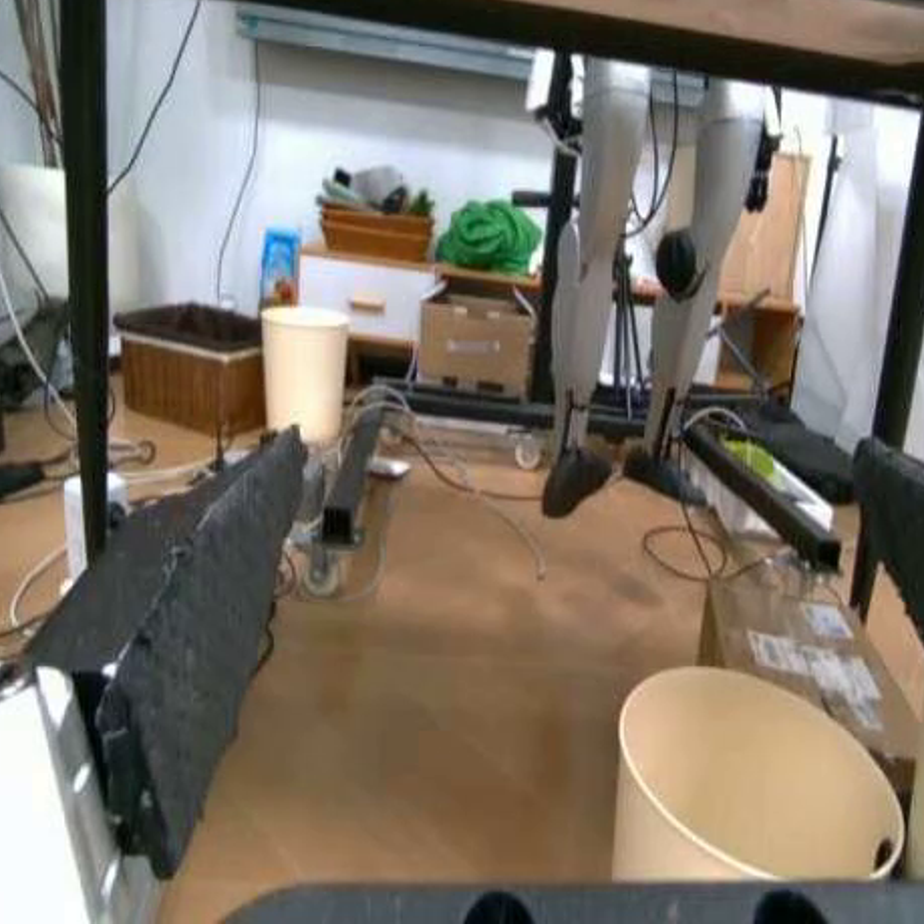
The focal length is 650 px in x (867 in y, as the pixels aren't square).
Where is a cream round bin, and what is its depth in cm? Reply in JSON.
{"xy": [757, 780], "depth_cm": 63.9}
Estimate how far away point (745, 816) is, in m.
0.64
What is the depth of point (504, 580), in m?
1.39
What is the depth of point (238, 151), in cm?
248.8
